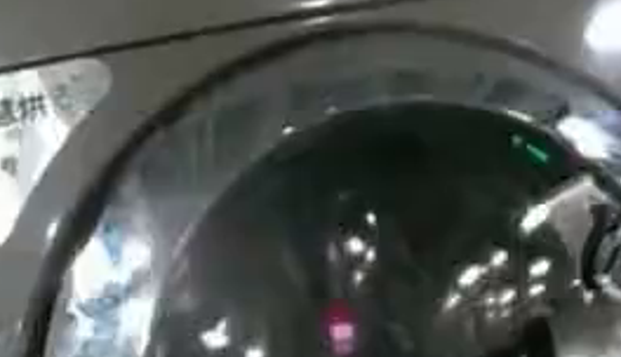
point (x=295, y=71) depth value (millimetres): 551
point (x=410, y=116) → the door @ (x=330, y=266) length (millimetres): 122
